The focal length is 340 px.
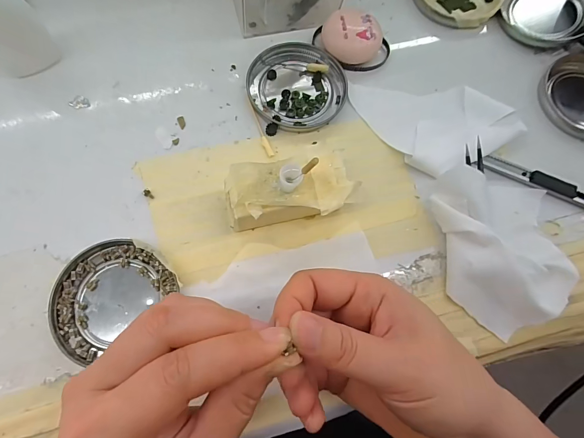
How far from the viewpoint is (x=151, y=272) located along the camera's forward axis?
8.74 inches

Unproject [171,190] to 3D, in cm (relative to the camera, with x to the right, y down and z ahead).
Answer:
(-9.0, -2.1, 24.3)

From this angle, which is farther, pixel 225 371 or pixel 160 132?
pixel 160 132

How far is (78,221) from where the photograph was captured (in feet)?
0.75

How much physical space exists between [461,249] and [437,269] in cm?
2.1

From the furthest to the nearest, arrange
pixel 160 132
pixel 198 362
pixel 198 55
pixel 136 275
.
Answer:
pixel 198 55, pixel 160 132, pixel 136 275, pixel 198 362

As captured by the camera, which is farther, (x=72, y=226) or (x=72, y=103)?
(x=72, y=103)

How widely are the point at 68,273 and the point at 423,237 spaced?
0.25 m

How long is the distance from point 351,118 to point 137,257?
19.5 cm

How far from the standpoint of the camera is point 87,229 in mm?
228

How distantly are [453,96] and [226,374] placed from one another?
283 millimetres

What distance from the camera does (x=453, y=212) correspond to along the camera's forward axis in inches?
9.44

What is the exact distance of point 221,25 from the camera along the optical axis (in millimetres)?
291

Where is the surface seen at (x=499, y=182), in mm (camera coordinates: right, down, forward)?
(160, -28, 277)

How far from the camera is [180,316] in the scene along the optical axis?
12.9 cm

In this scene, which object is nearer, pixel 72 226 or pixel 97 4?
pixel 72 226

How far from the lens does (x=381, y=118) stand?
28.0 cm

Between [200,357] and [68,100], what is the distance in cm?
24.6

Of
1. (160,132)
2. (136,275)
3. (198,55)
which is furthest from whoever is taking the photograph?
(198,55)

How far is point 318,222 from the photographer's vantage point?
0.817 ft

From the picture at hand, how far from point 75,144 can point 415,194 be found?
26.1cm

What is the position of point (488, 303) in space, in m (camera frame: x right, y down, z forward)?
(0.131, 0.056, 0.238)

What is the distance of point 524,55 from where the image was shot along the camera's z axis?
319mm
